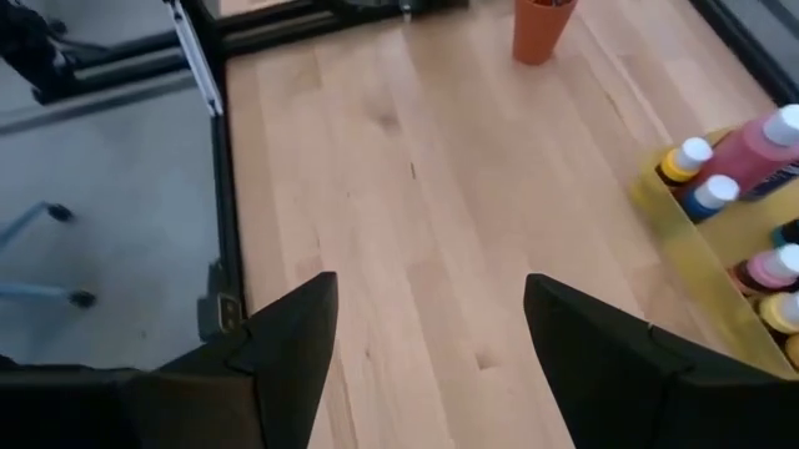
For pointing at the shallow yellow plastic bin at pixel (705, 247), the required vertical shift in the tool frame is down.
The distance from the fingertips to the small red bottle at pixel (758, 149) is 402 millimeters.
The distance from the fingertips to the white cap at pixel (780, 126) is 397 millimeters.
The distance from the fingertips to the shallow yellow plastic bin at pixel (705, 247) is 404 millimeters.
